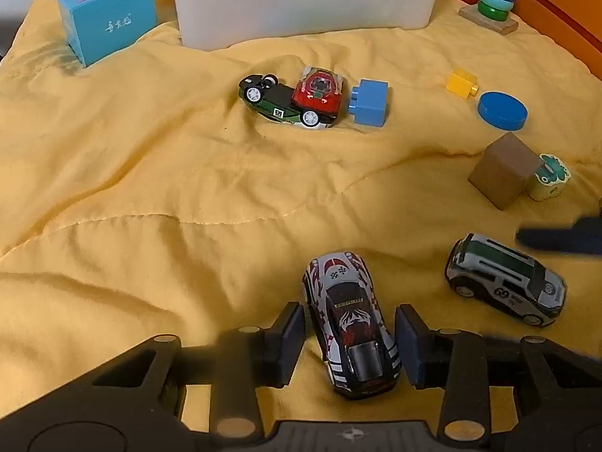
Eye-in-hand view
**Work out whether the yellow cloth at (116,195) or the blue disc at (503,110) is the more distant one.**
the blue disc

**I'd like the distance from the camera to the blue brick at (370,103). (Unit: cm) A rough figure will do.**
24 centimetres

**Compute the depth of the orange case at (583,13) in camera coordinates. (Unit: cm) A rough figure will do.**
32 centimetres

**1 centimetre: is the white race car at (350,328) wider than that?**
yes

**Of the white race car at (350,328) and the yellow brick at (462,83), which lies nearer to the camera?**
the white race car

